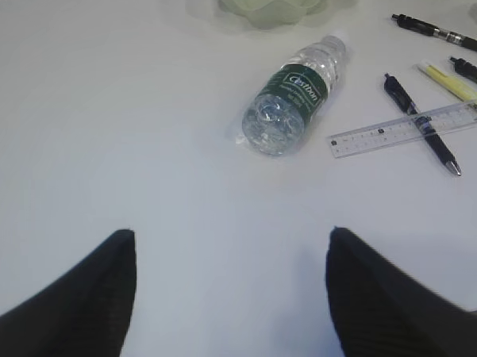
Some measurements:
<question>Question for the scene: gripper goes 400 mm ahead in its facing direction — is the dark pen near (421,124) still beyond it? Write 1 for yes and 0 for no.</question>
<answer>0</answer>
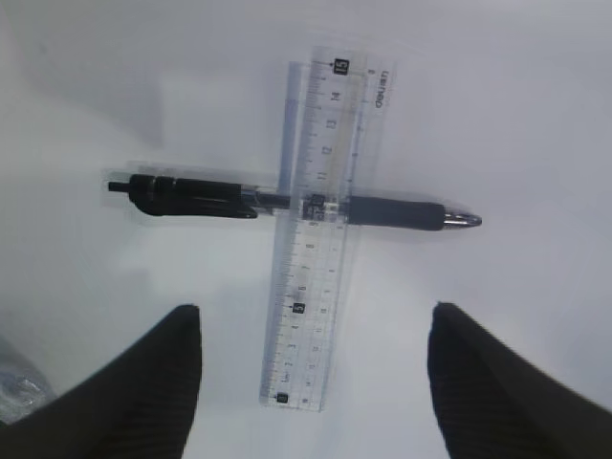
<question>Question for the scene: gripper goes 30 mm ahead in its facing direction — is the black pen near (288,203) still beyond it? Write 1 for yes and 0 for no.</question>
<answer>1</answer>
